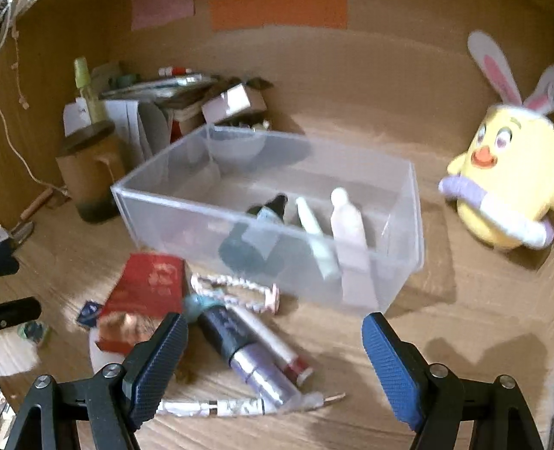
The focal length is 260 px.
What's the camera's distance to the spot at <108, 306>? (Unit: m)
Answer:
0.14 meters.
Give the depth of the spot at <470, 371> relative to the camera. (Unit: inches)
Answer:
6 inches.
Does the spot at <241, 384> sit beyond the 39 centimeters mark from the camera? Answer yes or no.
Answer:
No.
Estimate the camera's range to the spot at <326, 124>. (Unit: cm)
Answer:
38 centimeters.
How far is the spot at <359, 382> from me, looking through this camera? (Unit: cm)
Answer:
15 centimeters.
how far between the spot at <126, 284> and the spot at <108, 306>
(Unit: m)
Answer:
0.04 meters.
